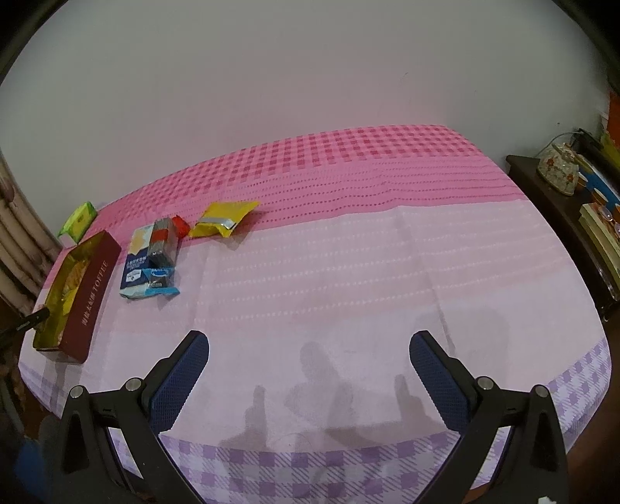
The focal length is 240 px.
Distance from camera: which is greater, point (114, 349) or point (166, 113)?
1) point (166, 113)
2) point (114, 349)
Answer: 1) point (166, 113)
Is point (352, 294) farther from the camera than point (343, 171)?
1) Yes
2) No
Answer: 2) No
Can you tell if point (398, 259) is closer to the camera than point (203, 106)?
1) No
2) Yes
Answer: 2) Yes
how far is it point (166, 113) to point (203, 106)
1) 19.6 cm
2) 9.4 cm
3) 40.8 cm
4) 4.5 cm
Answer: 2) 9.4 cm
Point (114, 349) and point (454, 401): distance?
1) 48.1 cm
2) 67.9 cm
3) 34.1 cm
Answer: 3) 34.1 cm
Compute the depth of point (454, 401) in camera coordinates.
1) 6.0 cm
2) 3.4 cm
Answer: 1) 6.0 cm
